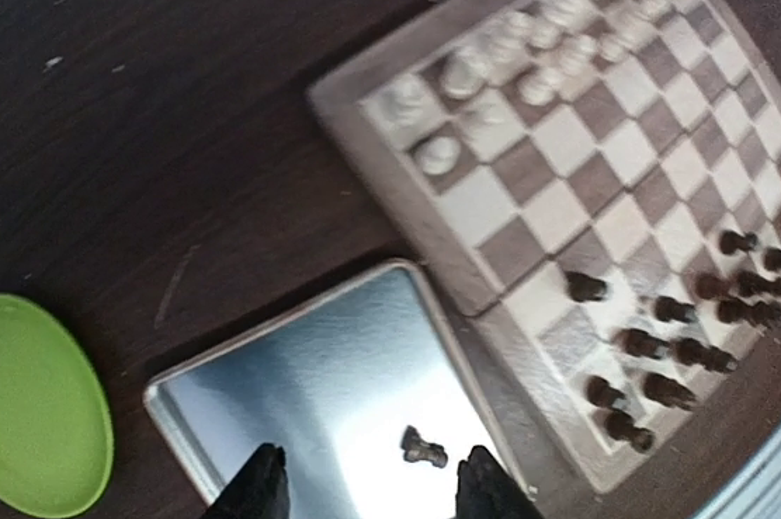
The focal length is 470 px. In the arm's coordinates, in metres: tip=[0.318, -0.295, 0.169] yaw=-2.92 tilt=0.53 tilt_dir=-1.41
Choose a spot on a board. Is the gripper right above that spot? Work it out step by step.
Board: at (610, 173)
Spot straight below the gripper: (361, 349)
Offset right in the picture: about 0.135 m
Offset up in the picture: about 0.095 m
Picture right, in the arm's axes = (cos(yaw), sin(yaw)) = (cos(-2.92), sin(-2.92)) = (-0.976, -0.220)
Picture up, in the arm's axes = (-sin(yaw), cos(yaw)) = (0.220, -0.976)
Move = offset right * picture right + offset up * picture up = 0.135 * (-0.976, -0.220) + 0.095 * (0.220, -0.976) = (-0.111, -0.122) m
Target = tip + move = (0.318, -0.295) + (-0.111, -0.122) = (0.207, -0.417) m
Distance to move = sqrt((-0.111)^2 + (-0.122)^2) = 0.165 m
Lined up (within 0.02 m)? 0.165 >= 0.02, so no
